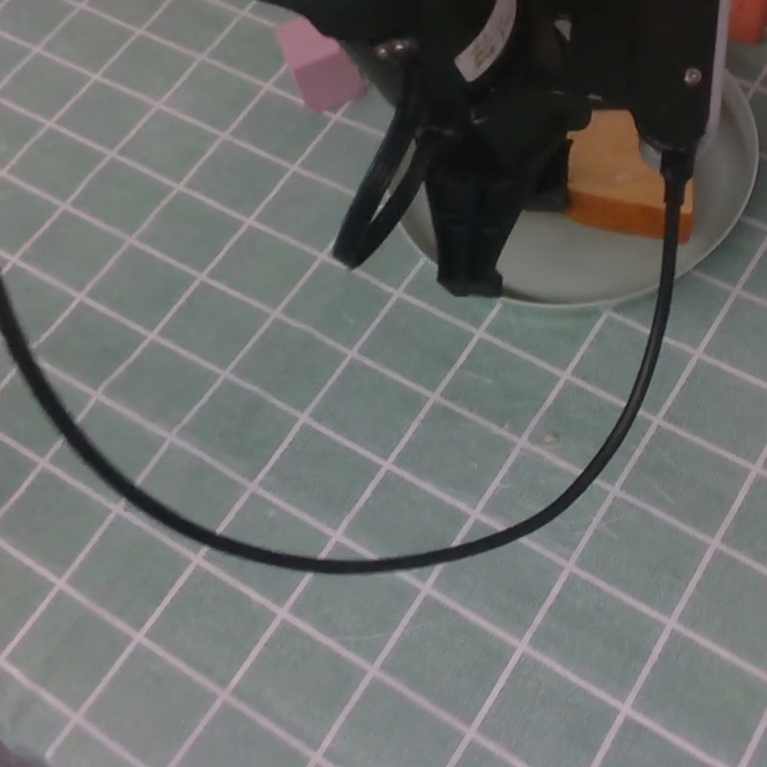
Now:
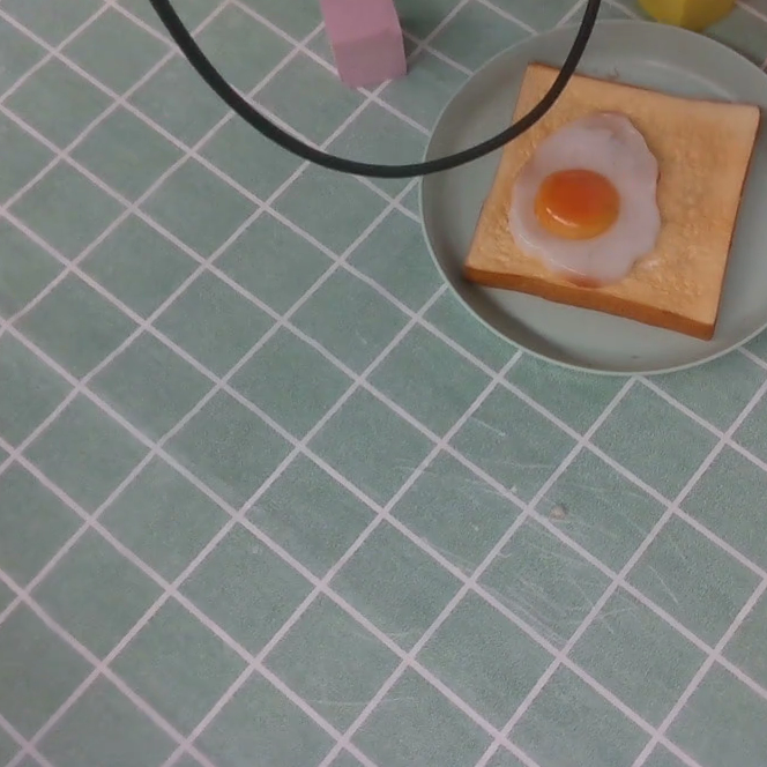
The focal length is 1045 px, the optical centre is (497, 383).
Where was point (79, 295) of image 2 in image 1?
[89, 319]
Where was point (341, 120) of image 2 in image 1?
[310, 140]
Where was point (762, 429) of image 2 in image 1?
[731, 341]
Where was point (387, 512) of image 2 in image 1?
[390, 463]
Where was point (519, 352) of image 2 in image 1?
[496, 306]
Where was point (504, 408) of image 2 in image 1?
[488, 358]
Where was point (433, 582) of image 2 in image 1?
[441, 518]
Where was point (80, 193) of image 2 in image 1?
[83, 235]
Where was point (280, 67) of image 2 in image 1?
[251, 106]
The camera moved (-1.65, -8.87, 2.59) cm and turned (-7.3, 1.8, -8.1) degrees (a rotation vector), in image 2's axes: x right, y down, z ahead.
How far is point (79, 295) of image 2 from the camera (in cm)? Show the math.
In image 1: (89, 319)
Lens distortion: small
With the camera's turn undone = (89, 319) rotated by (7.3, -1.8, 8.1) degrees = (65, 121)
Shift in y = 121 − 295 = -174 px
Pixels from centre = 121 − 383 = -262 px
Depth = (focal length × move down − pixels from centre × move ahead) ÷ shift = (1045 × (-8.87) − (-262) × 2.59) ÷ (-174) = (-9269.15 − (-678.58)) ÷ (-174) = -8590.57 ÷ (-174) = 49.4 cm
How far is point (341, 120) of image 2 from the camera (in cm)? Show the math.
In image 1: (310, 140)
Lens distortion: small
With the camera's turn undone = (310, 140) rotated by (7.3, -1.8, 8.1) degrees = (315, -35)
Shift in y = -35 − 120 = -155 px
Pixels from centre = -35 − 383 = -418 px
Depth = (focal length × move down − pixels from centre × move ahead) ÷ shift = (1045 × (-8.87) − (-418) × 2.59) ÷ (-155) = (-9269.15 − (-1082.62)) ÷ (-155) = -8186.53 ÷ (-155) = 52.8 cm
